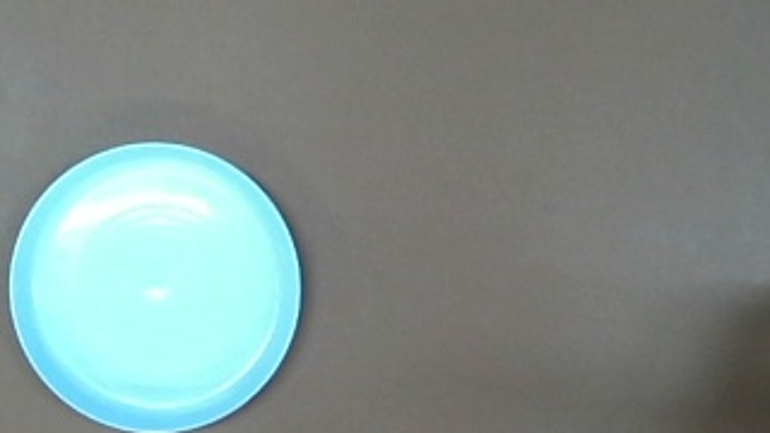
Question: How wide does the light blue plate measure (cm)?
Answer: Approx. 18.5 centimetres.

